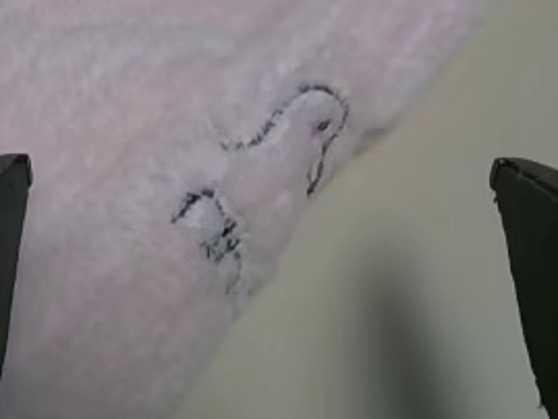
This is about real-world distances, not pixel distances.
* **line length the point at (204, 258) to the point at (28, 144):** 3.9 cm.
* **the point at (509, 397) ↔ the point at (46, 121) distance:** 9.9 cm.
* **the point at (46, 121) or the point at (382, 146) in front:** The point at (46, 121).
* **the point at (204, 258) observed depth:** 14.3 cm.
